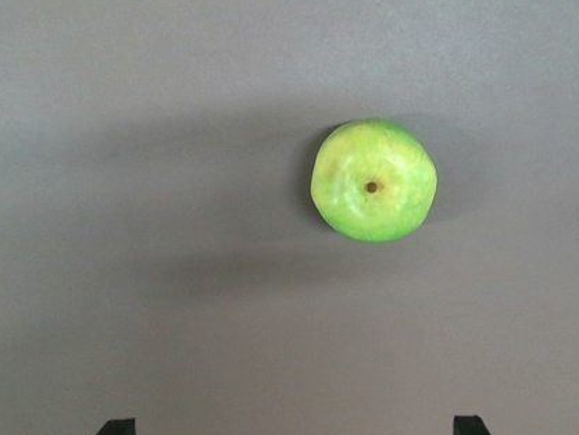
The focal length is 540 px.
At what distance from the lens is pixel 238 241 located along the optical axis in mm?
406

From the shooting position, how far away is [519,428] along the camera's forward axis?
0.424 m

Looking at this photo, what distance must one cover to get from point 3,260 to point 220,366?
18.4cm

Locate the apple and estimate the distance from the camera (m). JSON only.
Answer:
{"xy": [374, 179], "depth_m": 0.325}

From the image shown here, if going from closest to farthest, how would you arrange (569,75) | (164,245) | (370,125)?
(370,125)
(569,75)
(164,245)

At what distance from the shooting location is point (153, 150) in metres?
0.395

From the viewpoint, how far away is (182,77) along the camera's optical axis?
0.382 metres

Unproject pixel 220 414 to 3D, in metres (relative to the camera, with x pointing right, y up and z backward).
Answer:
(-0.057, -0.162, -0.443)

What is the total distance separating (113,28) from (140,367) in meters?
0.256

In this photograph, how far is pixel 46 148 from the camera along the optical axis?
15.80 inches

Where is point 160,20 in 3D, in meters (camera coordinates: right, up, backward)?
(-0.087, 0.133, -0.374)

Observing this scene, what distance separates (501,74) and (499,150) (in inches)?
2.07

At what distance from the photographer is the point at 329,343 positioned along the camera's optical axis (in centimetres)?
42.0

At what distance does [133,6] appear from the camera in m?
0.373

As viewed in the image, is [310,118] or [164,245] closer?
[310,118]

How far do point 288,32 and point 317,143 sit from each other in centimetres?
7.8

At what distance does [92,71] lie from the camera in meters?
0.386

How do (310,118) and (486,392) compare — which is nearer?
(310,118)
